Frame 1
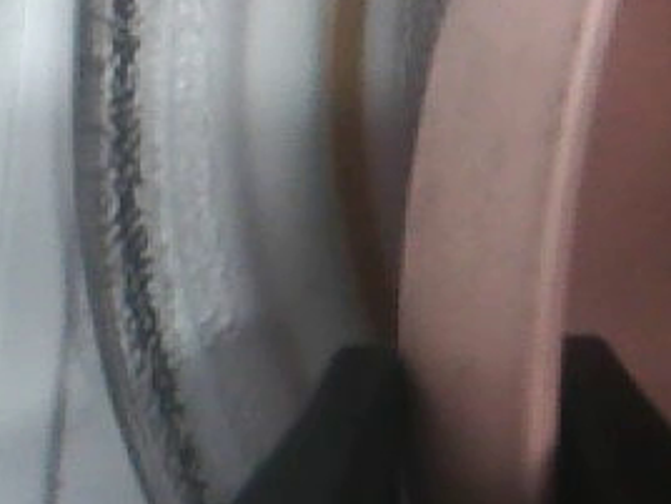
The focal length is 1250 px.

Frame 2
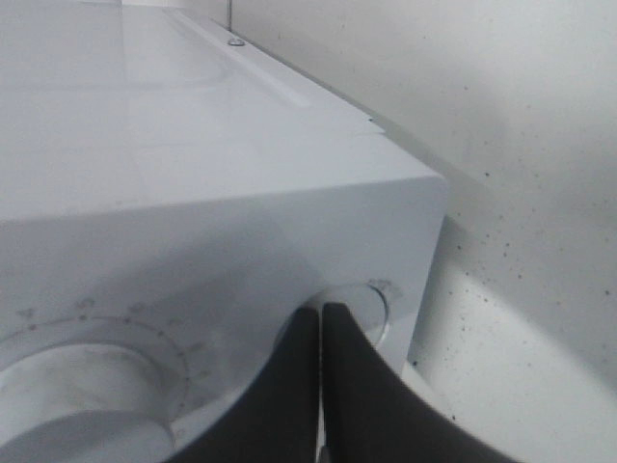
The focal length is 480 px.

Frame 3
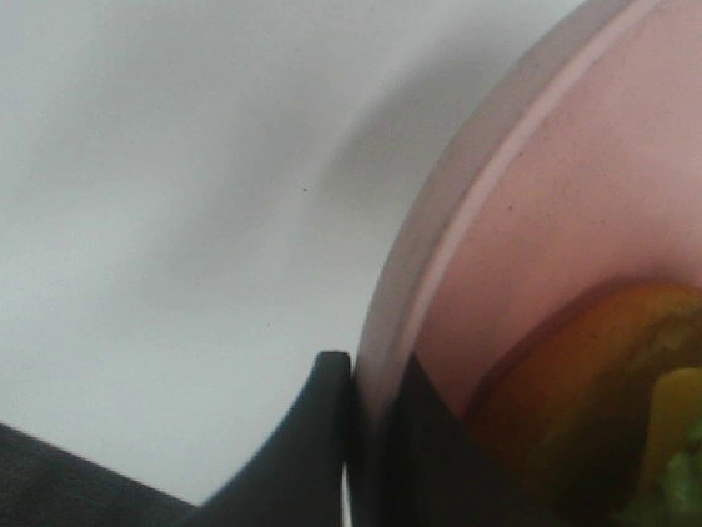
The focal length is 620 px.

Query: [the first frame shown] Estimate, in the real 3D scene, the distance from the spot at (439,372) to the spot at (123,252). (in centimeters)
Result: That's roughly 4.9 cm.
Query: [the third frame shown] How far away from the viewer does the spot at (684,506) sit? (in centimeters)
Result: Roughly 12.3 cm.
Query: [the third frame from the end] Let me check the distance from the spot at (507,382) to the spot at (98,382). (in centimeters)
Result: 6.3 cm or so.
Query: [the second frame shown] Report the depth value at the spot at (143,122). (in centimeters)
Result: It's 12.5 cm away.
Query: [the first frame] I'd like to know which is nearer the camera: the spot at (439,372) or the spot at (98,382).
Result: The spot at (439,372) is the nearer one.
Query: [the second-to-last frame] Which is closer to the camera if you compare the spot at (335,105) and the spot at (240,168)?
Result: It looks like the spot at (240,168) is nearer.
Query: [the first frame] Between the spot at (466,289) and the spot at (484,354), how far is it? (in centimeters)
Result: I'd say 0.5 cm.
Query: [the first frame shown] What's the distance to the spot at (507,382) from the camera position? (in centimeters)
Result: About 9.3 cm.
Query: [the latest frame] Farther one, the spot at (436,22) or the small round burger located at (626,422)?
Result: Farther: the spot at (436,22)
